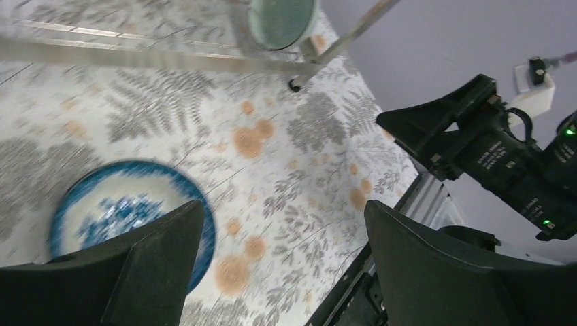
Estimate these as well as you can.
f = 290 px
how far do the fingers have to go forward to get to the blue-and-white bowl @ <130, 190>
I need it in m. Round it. 0.07 m
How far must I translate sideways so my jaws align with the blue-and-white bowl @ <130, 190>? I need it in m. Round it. 0.14 m to the left
